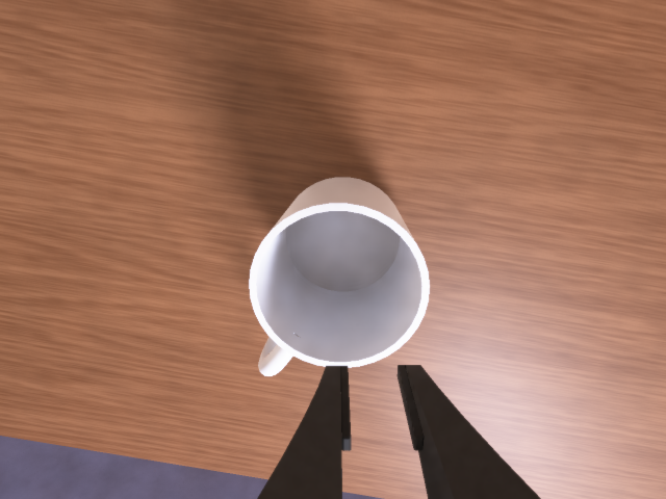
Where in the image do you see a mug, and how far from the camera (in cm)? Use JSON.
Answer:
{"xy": [337, 279], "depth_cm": 23.2}

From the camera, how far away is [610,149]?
0.204 metres

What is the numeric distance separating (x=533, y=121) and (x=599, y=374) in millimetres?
178

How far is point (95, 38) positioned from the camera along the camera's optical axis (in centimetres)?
19.8

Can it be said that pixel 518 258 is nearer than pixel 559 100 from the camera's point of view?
No

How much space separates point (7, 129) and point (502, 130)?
286mm

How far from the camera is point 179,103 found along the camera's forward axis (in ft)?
0.678

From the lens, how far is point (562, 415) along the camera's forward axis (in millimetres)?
261

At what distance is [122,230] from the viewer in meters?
0.233

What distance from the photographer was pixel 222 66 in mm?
200

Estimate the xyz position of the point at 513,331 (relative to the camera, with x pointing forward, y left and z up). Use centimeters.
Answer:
(24.2, -11.9, -5.4)

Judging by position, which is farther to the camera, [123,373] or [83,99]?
[123,373]

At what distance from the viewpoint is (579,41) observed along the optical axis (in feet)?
0.616

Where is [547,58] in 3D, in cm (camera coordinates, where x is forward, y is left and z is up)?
(19.1, -11.2, 10.0)

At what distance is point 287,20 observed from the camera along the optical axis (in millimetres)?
191

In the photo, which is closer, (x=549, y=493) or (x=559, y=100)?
(x=559, y=100)

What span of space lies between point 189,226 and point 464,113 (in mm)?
175

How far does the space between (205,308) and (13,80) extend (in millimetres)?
170
